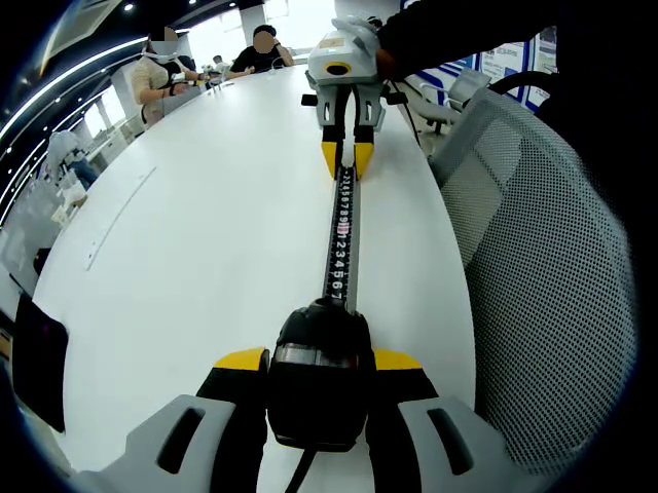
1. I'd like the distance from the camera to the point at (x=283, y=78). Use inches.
32.0 in
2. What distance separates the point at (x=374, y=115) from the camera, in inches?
8.7 in
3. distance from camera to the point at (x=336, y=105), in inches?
9.3 in
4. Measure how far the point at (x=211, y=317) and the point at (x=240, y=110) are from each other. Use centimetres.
62.1 cm
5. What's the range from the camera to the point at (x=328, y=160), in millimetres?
261 mm
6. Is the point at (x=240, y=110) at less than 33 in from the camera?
Yes
